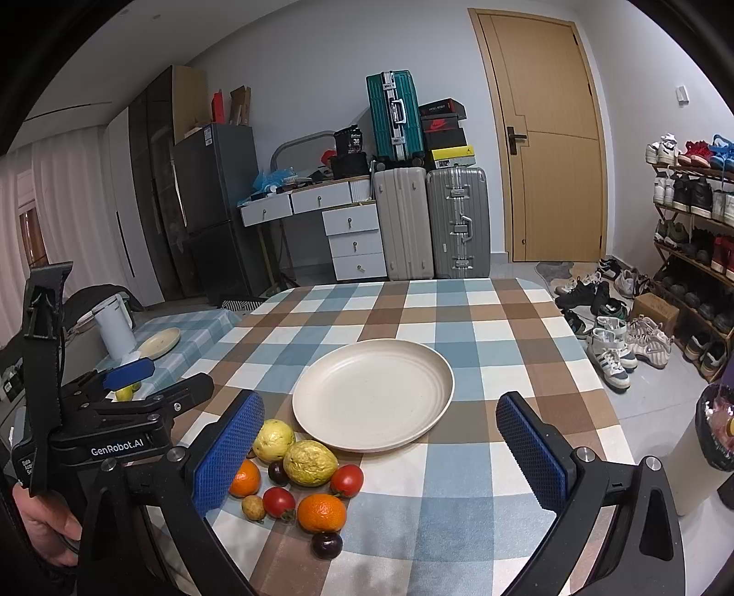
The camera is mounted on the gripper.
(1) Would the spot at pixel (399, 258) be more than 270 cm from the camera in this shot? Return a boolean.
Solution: false
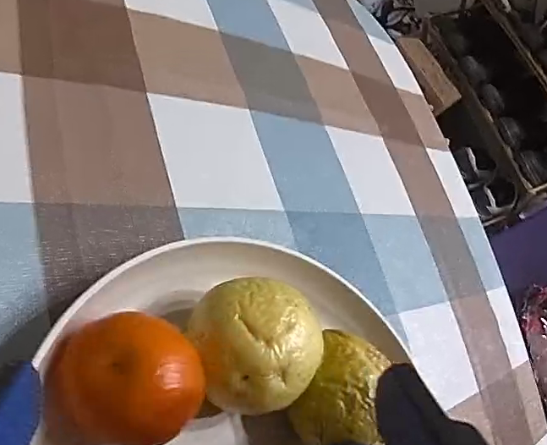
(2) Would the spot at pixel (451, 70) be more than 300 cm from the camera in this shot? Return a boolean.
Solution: false
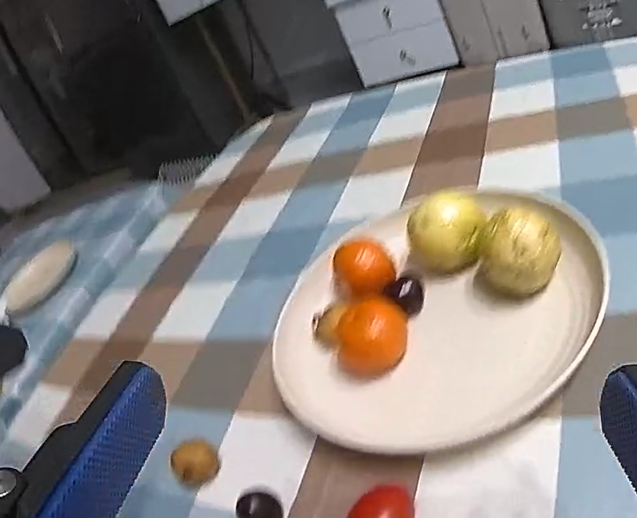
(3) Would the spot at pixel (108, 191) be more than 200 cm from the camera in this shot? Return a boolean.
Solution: true
